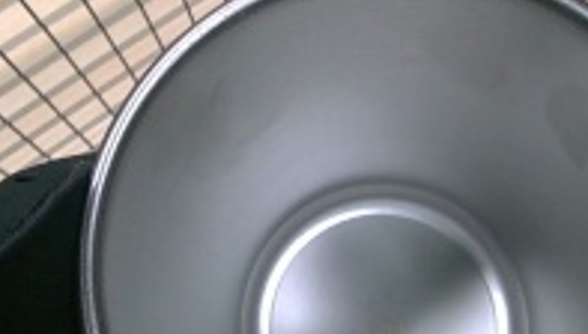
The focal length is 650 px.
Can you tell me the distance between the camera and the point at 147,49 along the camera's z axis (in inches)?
10.72

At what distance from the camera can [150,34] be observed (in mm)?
276

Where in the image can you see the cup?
(410, 243)

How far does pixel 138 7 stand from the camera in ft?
0.834

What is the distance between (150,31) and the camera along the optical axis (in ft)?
0.906

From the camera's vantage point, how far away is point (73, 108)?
0.266 metres

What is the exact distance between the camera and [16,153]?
0.858 feet

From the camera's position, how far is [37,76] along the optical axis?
0.896 feet

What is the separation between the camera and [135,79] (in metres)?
0.267
